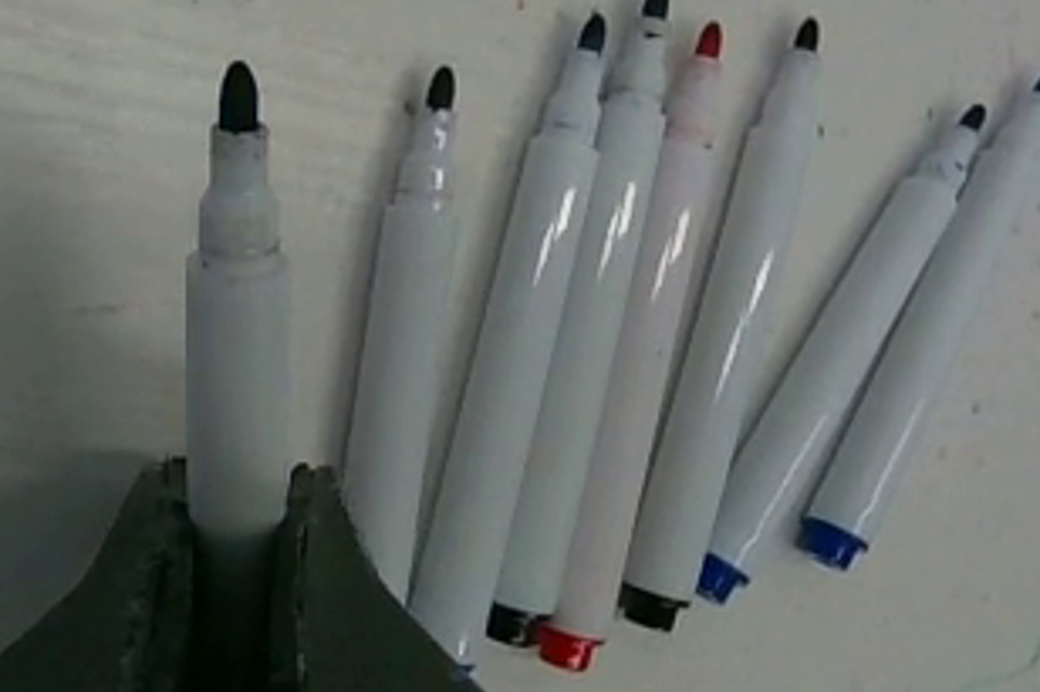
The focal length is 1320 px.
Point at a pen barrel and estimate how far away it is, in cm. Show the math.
Location: (629, 146)
Edge pixels: (524, 616), (641, 96)
Apparent size = sqrt((641 - 524)^2 + (616 - 96)^2) = 533 px
True size ≈ 6.9 cm
Depth = focal length * true size / apparent size = 1320 * 6.9 / 533 = 17.1 cm
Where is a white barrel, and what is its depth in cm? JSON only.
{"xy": [852, 497], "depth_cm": 19.6}
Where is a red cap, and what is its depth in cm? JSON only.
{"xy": [562, 649], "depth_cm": 17.5}
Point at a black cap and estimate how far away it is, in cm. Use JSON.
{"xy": [643, 609], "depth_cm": 18.2}
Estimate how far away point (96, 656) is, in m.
0.091
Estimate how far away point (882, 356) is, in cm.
20.5
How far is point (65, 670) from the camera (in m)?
0.089
